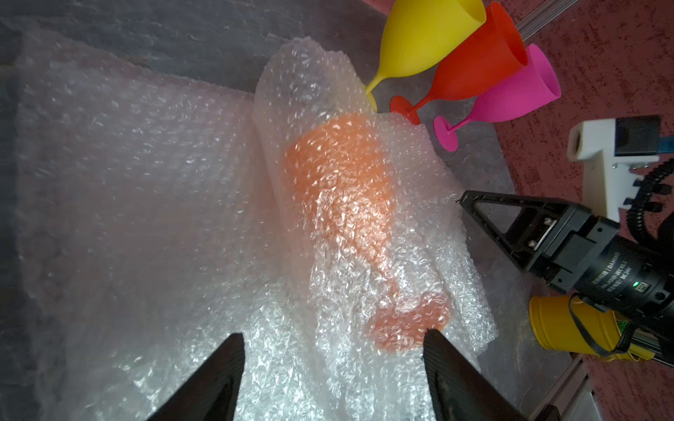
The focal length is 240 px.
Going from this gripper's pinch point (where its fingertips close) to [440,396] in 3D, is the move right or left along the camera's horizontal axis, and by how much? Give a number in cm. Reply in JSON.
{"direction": "right", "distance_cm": 3.7}

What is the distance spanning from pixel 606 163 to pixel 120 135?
37.4cm

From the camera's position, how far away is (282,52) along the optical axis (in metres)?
0.170

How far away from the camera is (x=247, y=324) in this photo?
17.5 centimetres

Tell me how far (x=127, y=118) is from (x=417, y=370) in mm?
261

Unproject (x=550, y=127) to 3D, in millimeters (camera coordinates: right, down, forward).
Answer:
(528, -185, 578)

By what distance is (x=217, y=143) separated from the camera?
7.70 inches

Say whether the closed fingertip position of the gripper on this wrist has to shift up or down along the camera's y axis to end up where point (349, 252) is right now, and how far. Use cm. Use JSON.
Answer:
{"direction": "up", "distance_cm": 2.3}

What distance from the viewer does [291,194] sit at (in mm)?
168

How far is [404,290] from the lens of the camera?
168 mm

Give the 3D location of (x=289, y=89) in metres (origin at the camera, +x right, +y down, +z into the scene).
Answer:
(-0.032, -0.079, 0.167)

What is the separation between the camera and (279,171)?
0.173 m

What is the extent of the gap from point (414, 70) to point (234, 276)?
279mm

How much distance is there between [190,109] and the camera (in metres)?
0.192

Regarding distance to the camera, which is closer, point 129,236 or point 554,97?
point 129,236

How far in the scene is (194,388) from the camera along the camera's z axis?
2.62 inches

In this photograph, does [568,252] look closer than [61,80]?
No

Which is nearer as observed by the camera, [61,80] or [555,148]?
[61,80]

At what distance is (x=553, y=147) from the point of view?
0.571m

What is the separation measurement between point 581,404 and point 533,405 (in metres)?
0.201

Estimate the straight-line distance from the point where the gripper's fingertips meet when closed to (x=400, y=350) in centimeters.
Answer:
9.3

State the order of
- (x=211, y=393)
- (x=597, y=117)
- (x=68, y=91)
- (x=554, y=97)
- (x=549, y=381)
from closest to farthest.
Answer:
1. (x=211, y=393)
2. (x=68, y=91)
3. (x=554, y=97)
4. (x=549, y=381)
5. (x=597, y=117)

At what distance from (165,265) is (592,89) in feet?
2.684

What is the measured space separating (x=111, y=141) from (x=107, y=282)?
0.275ft

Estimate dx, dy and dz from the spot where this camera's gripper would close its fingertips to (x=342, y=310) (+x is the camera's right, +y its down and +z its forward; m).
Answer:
(0.005, 0.016, 0.068)

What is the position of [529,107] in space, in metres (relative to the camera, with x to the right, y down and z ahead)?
(0.293, -0.142, 0.354)

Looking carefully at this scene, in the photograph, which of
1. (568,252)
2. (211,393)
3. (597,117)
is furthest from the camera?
(597,117)
